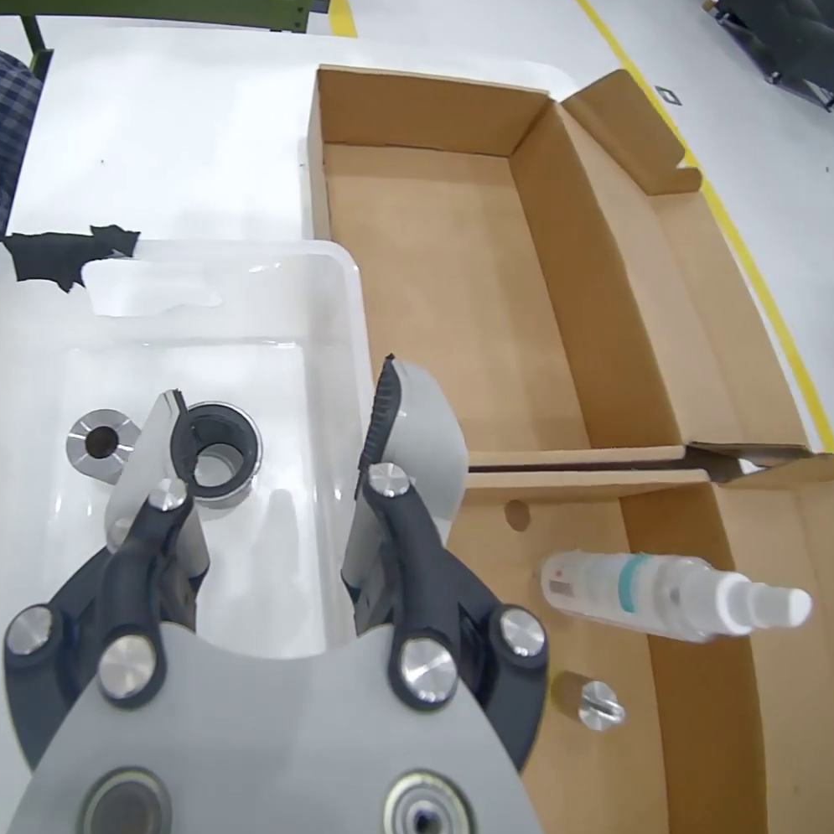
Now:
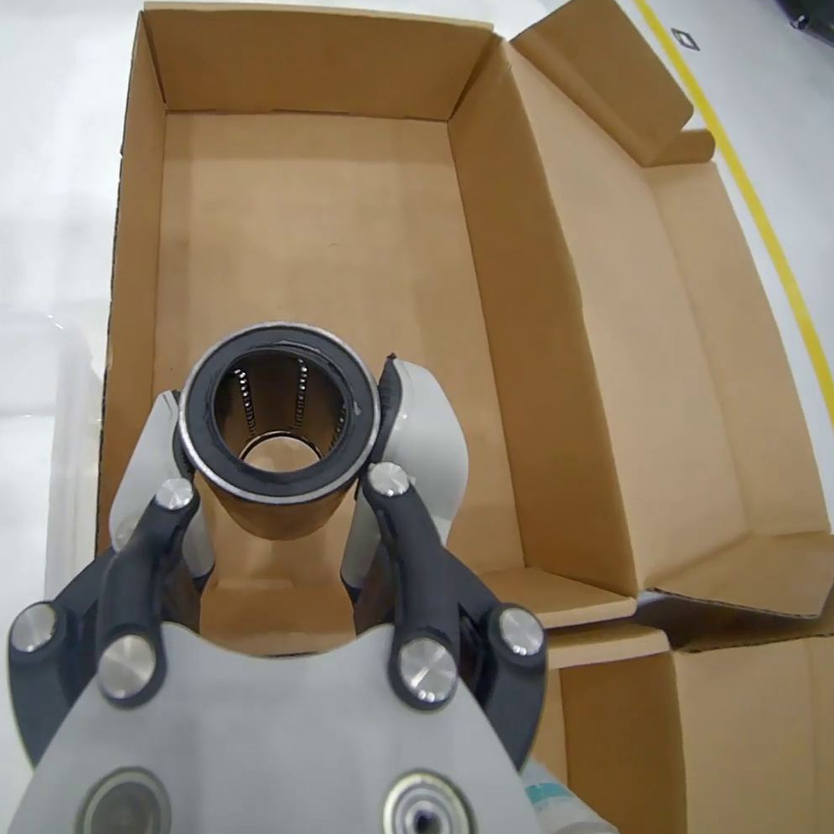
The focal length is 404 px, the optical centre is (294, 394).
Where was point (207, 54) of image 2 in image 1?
[354, 102]
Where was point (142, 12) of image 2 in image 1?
[318, 71]
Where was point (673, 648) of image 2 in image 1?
[711, 480]
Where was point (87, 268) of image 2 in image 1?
[263, 245]
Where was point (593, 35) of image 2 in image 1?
[616, 100]
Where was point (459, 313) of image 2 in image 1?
[529, 287]
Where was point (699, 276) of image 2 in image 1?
[695, 273]
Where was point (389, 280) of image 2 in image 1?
[478, 263]
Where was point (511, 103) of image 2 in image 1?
[564, 144]
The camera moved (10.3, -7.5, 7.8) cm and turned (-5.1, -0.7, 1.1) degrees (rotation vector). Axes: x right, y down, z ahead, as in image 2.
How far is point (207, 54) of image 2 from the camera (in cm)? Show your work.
In image 1: (354, 102)
Lens distortion: too large to triangulate
Estimated depth ~ 23.3 cm
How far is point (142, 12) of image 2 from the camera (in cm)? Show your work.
In image 1: (318, 71)
Lens distortion: too large to triangulate
Estimated depth ~ 20.9 cm
